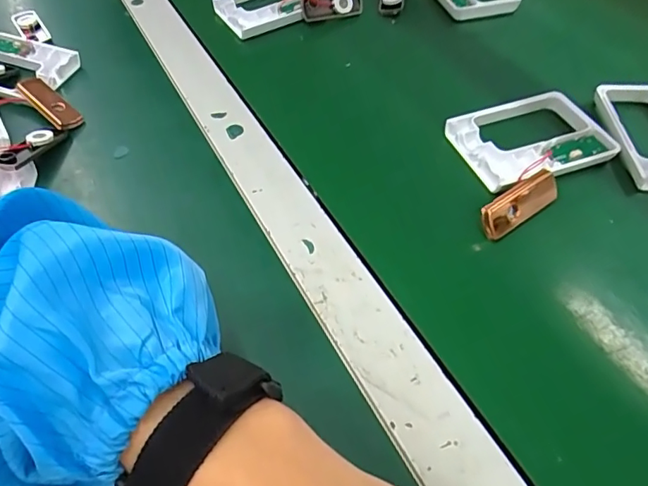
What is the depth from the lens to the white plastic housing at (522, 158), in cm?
35.9
